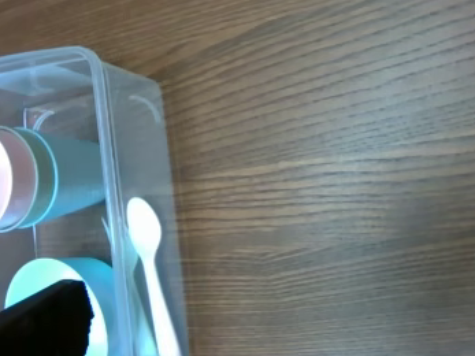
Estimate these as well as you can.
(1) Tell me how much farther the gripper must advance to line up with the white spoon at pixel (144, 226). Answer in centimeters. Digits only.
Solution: 24.2
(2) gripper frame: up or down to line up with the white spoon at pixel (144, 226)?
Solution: down
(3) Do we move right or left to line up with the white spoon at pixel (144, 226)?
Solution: left
